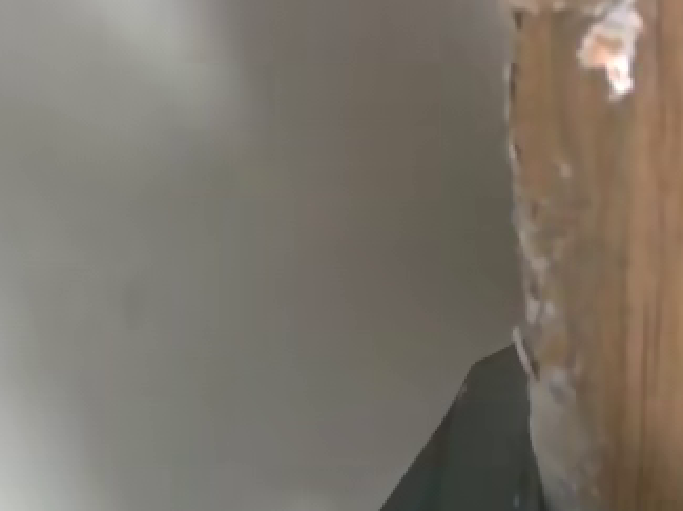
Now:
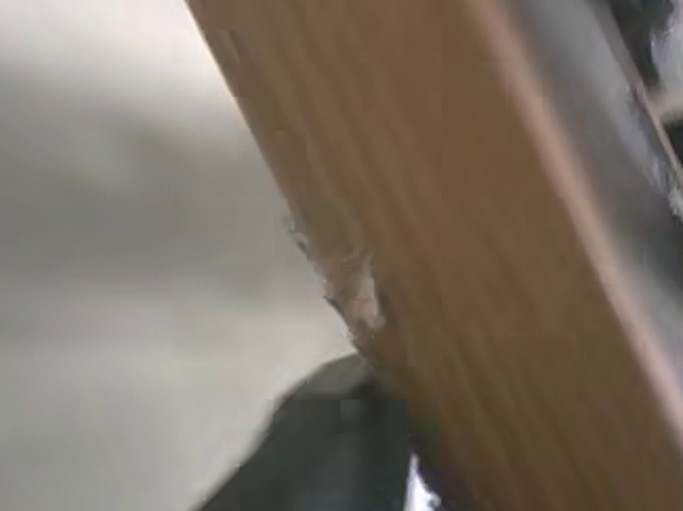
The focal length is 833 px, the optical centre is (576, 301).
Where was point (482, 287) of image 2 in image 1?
moved
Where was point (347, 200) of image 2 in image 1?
moved
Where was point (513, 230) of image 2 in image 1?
moved
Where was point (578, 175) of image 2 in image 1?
moved
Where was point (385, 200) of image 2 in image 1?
moved
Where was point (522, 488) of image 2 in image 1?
moved
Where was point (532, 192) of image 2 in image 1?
moved
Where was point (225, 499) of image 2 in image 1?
on the gripper
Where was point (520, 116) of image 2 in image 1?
moved
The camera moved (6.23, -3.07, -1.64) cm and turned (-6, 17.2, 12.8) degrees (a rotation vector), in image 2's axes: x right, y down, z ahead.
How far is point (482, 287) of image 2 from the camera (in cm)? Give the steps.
Same point in image 1: it moved, so can't triangulate
Estimated depth ≈ 7.0 cm
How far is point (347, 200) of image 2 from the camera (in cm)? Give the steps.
Same point in image 1: it moved, so can't triangulate
Estimated depth ≈ 7.2 cm
